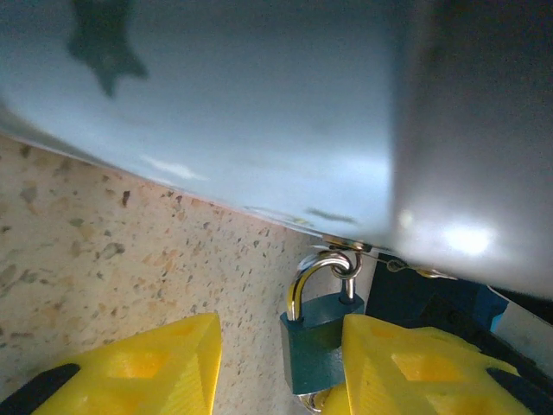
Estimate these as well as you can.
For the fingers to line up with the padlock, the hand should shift 0.008 meters right.
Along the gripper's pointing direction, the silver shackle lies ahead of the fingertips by 0.008 meters.
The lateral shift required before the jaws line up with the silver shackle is 0.015 meters right.
